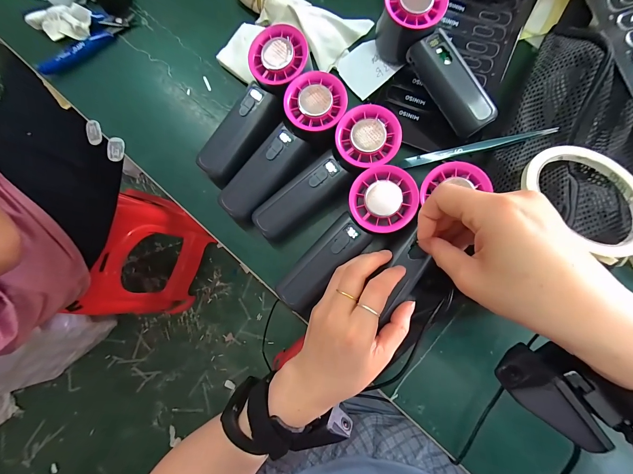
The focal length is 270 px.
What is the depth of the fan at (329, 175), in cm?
25.7
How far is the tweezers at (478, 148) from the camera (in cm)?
25.6
